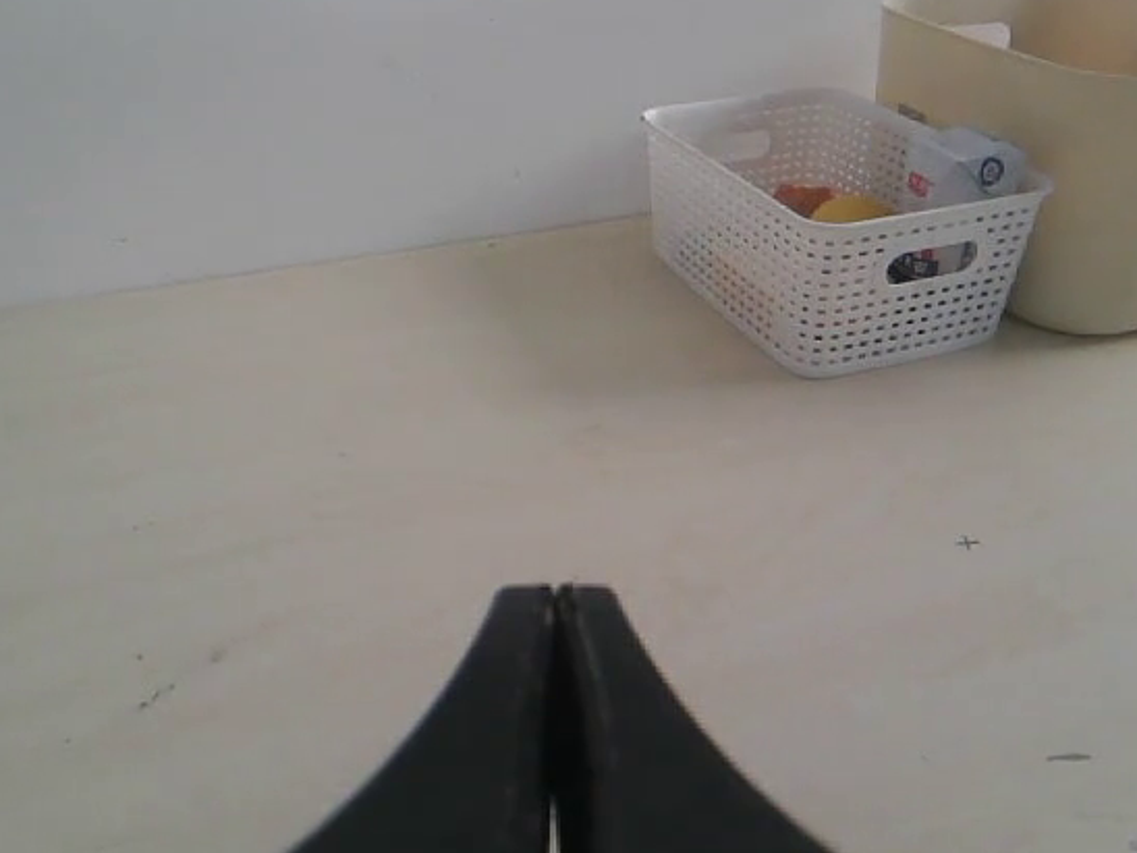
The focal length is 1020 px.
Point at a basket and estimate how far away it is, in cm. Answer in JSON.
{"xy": [801, 287], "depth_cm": 52.0}
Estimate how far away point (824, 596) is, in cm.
40.0
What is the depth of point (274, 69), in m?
0.613
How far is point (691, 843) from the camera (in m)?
0.068
